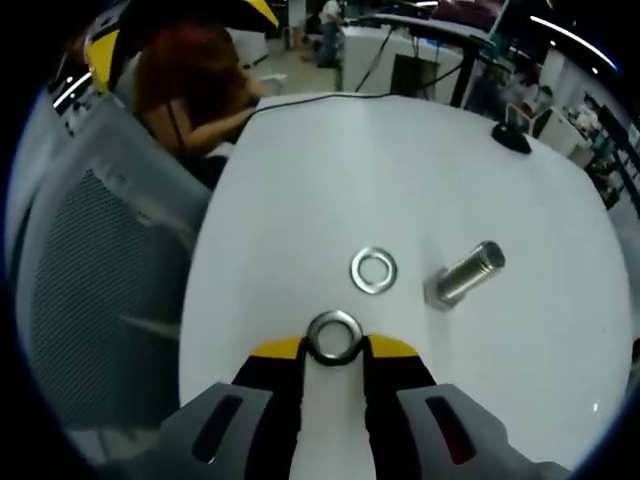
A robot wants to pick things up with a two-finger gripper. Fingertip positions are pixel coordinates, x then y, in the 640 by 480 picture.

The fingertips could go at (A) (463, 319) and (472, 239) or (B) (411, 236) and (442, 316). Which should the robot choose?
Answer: A

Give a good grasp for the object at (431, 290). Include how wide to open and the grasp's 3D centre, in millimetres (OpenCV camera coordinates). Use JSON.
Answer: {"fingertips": [[457, 250], [468, 302]], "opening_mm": 34, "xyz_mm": [85, 20, 111]}

